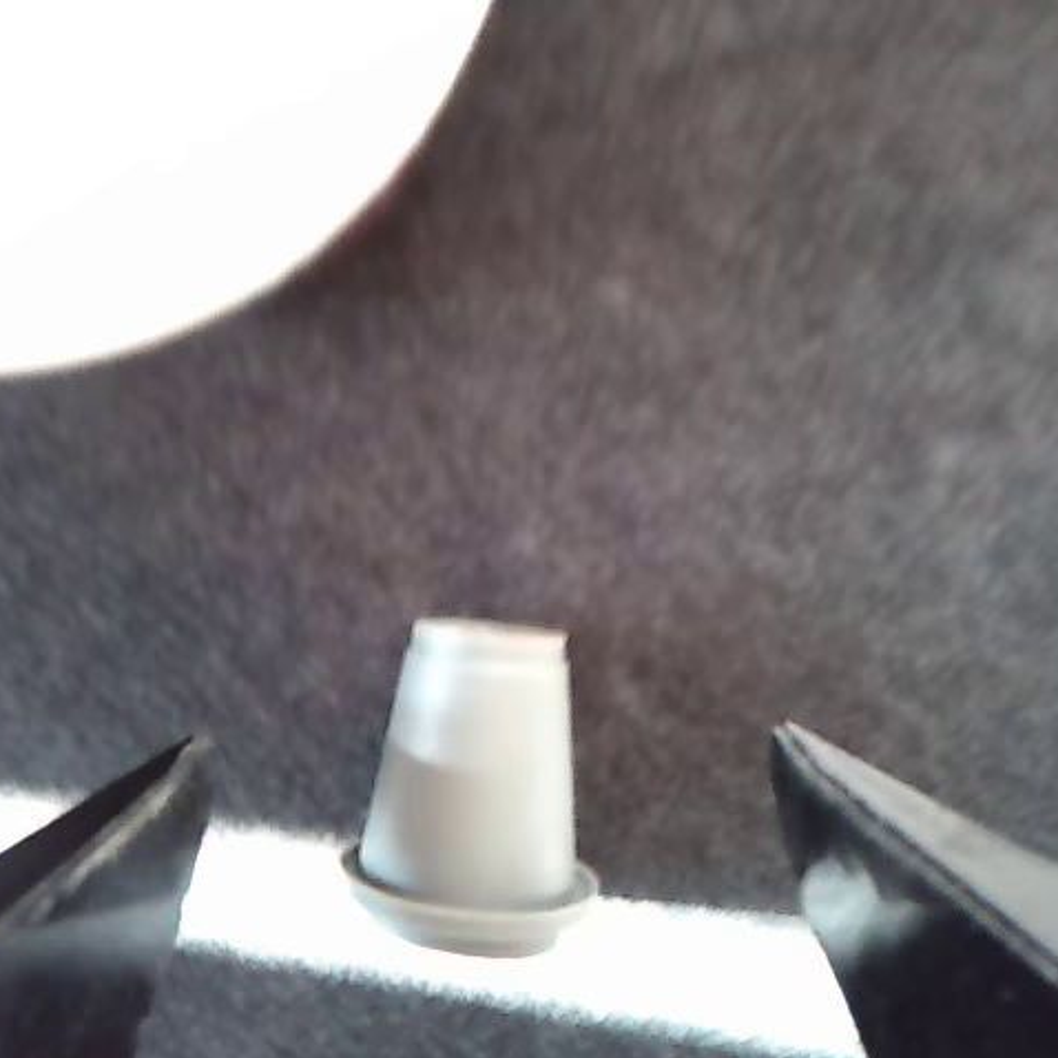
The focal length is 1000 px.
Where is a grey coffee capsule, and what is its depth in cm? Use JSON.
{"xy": [470, 793], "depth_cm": 13.3}
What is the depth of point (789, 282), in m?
0.147
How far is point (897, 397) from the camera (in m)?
0.150
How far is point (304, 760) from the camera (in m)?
0.159
